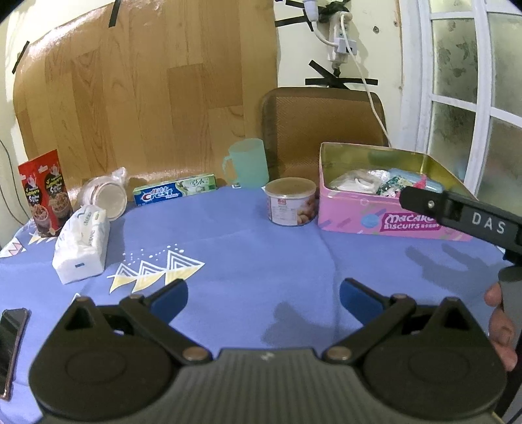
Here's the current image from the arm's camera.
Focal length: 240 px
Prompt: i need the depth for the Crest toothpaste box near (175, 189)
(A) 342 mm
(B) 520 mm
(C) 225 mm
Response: (B) 520 mm

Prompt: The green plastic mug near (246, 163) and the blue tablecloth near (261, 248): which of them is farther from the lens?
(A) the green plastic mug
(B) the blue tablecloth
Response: (A) the green plastic mug

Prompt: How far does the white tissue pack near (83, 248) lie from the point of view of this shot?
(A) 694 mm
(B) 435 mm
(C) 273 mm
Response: (C) 273 mm

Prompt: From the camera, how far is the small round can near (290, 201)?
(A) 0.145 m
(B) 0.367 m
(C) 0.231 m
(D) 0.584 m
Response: (B) 0.367 m

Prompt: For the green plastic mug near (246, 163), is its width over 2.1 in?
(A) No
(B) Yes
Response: (B) Yes

